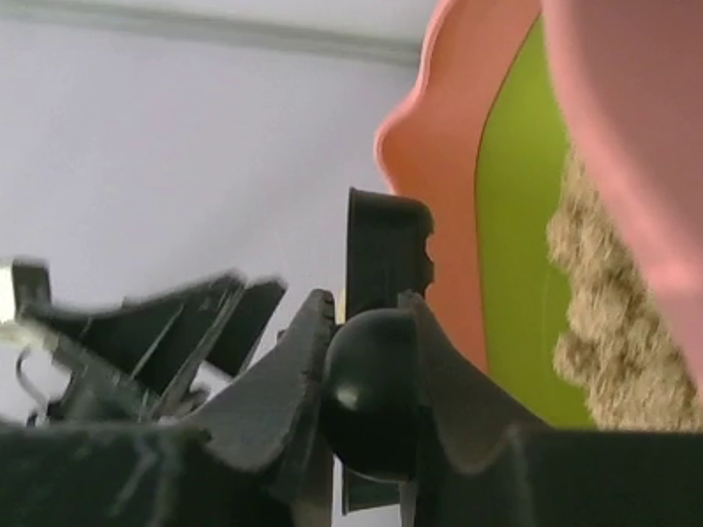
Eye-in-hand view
Input: quick check: the spot at pixel [608, 379] or the spot at pixel [191, 103] closer to cam?
(a) the spot at pixel [191, 103] (b) the spot at pixel [608, 379]
Output: b
Input: what depth is the spot at pixel [455, 372] at
(a) 0.049 m (b) 0.097 m
Output: b
Input: Between the spot at pixel [224, 203] and the spot at pixel [226, 215], what's the distance in metres?
Output: 0.017 m
Input: Tell me how far into the scene the spot at pixel [360, 64] sits, measured from the camera.
(a) 4.022 m (b) 0.970 m (c) 1.975 m (d) 0.476 m
Output: b
Input: What distance is the spot at pixel [226, 215] from the camera at?
(a) 0.913 m (b) 1.319 m
Output: a
Input: For this photo, is the spot at pixel [557, 25] or the spot at pixel [224, 203] closer to the camera?
(a) the spot at pixel [557, 25] (b) the spot at pixel [224, 203]
Output: a
